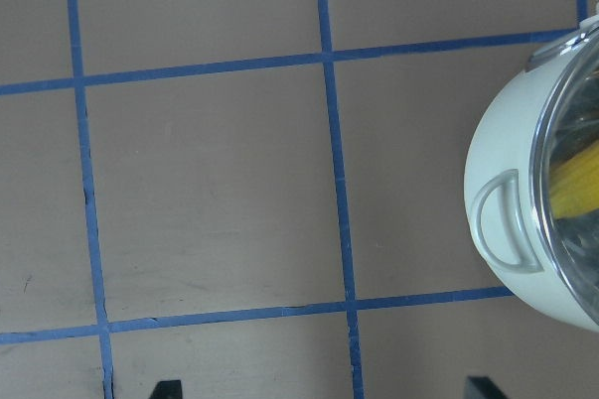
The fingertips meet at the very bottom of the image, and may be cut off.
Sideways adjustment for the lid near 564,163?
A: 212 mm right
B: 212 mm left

A

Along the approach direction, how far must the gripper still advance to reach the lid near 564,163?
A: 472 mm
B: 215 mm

B

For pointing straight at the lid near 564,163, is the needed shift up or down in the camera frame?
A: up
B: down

A

